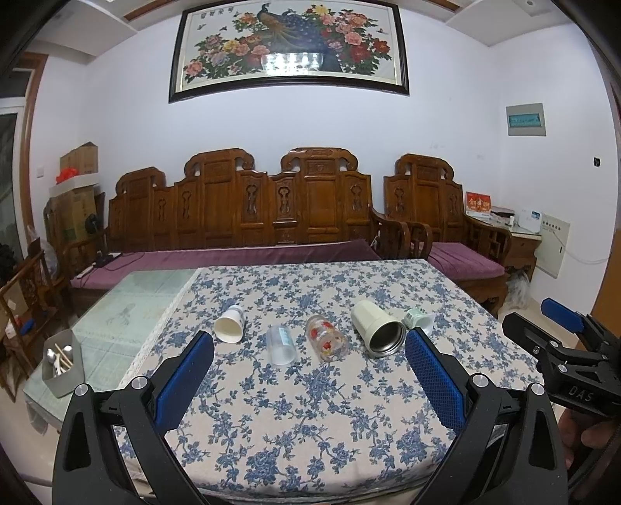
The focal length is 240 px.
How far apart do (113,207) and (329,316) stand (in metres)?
1.964

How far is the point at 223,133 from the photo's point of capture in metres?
1.408

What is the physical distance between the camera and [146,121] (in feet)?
4.225

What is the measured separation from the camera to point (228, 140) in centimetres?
142.9

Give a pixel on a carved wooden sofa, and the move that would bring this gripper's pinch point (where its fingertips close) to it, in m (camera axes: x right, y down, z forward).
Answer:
(241, 210), offset (-0.462, -0.394, 1.395)

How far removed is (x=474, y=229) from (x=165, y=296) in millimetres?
1917

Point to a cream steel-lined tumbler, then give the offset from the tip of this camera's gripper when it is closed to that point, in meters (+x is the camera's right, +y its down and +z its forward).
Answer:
[379,328], offset (0.135, 0.092, 0.312)

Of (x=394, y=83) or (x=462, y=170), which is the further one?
(x=462, y=170)

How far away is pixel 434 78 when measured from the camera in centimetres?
129.4

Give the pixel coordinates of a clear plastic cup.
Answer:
[281,345]

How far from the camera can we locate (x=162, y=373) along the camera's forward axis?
0.237ft

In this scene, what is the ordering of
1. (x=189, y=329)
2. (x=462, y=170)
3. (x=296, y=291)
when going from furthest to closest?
(x=462, y=170) > (x=296, y=291) > (x=189, y=329)

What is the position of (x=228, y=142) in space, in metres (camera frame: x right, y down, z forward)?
(-0.571, -0.841, 1.435)

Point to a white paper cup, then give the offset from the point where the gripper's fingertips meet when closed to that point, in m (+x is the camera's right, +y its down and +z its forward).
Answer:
(230, 324), offset (-0.179, 0.102, 0.373)

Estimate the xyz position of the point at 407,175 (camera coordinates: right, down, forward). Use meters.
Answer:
(0.704, -0.640, 1.548)

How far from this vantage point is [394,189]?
1567 millimetres

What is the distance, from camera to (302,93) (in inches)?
52.94

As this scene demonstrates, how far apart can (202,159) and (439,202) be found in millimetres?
1758

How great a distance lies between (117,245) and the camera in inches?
58.60

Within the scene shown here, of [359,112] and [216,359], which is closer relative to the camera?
[216,359]

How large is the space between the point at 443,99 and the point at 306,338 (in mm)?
2021

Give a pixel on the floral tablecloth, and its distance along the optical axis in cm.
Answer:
[311, 408], 35.8 cm

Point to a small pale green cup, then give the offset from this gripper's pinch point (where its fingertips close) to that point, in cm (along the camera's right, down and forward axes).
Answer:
[418, 319], offset (25.4, 9.6, 37.7)
